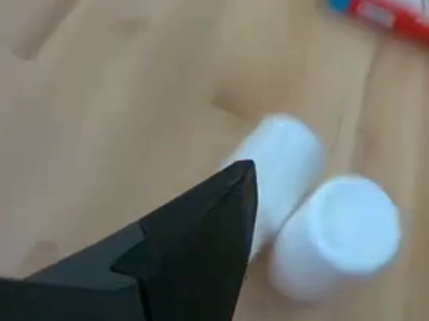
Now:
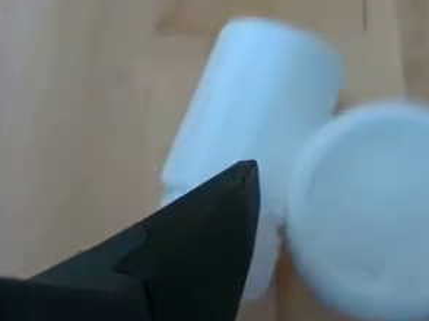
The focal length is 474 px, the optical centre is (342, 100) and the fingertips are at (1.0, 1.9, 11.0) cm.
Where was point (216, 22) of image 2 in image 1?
[253, 110]
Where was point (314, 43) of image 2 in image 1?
[321, 144]
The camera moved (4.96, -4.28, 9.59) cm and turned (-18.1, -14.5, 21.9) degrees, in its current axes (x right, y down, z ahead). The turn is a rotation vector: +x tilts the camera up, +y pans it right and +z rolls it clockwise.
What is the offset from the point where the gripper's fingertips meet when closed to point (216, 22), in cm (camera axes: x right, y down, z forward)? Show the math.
In image 1: (253, 110)
Lens distortion: small
Without the rotation = (253, 110) rotated by (18.1, 14.5, -21.9) degrees = (352, -29)
Disparity in x = 352 − 216 = 136 px
Pixels from centre = 352 − 342 = 10 px
Depth = (focal length × move right − pixels from centre × move ahead) ÷ disparity = (474 × 4.96 − 10 × 9.59) ÷ 136 = (2351.04 − 95.9) ÷ 136 = 2255.14 ÷ 136 = 16.6 cm
Right of the camera = (x − centre x) × depth ÷ focal length = (216 − 342) × 16.6 ÷ 474 = -4.4 cm
Down from the camera = (y − centre y) × depth ÷ focal length = (22 − 100) × 16.6 ÷ 474 = -2.7 cm
Offset = (right, down, depth) − fingertips = (-4.4, -2.7, 16.6) − (1.0, 1.9, 11.0) = (-5.4, -4.6, 5.6) cm
Between the fingers? no
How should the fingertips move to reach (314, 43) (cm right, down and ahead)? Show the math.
In image 1: (321, 144)
Lens distortion: small
Without the rotation = (321, 144) rotated by (18.1, 14.5, -21.9) degrees = (431, -24)
Disparity in x = 431 − 314 = 117 px
Pixels from centre = 431 − 342 = 89 px
Depth = (focal length × move right − pixels from centre × move ahead) ÷ disparity = (474 × 4.96 − 89 × 9.59) ÷ 117 = (2351.04 − 853.51) ÷ 117 = 1497.53 ÷ 117 = 12.8 cm
Right of the camera = (x − centre x) × depth ÷ focal length = (314 − 342) × 12.8 ÷ 474 = -0.8 cm
Down from the camera = (y − centre y) × depth ÷ focal length = (43 − 100) × 12.8 ÷ 474 = -1.5 cm
Offset = (right, down, depth) − fingertips = (-0.8, -1.5, 12.8) − (1.0, 1.9, 11.0) = (-1.8, -3.4, 1.8) cm
Between the fingers? no
